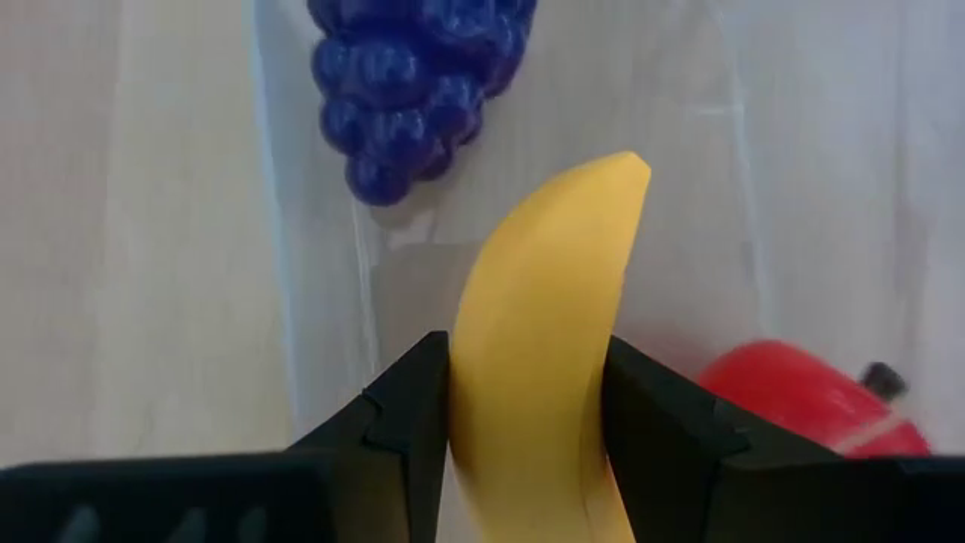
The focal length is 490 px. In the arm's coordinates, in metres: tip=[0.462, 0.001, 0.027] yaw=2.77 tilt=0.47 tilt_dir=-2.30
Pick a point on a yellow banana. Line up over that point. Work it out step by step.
Yellow banana: at (540, 294)
Going straight down, the gripper lands at: (531, 361)
Gap right in the image ≈ -0.006 m
Gap up in the image ≈ 0.014 m
Image right, in the arm's axes = (cos(yaw), sin(yaw)) = (cos(2.77), sin(2.77)) = (-0.932, 0.363)
Image up, in the arm's axes = (-sin(yaw), cos(yaw)) = (-0.363, -0.932)
Move = gap right * image right + gap up * image up = -0.006 * (-0.932, 0.363) + 0.014 * (-0.363, -0.932) = (0.001, -0.015) m
Target = tip + move = (0.462, 0.001) + (0.001, -0.015) = (0.463, -0.014) m
Distance to move = sqrt(0.001^2 + (-0.015)^2) = 0.015 m
Lined up before the move (within 0.02 m)? 0.015 < 0.02, so yes
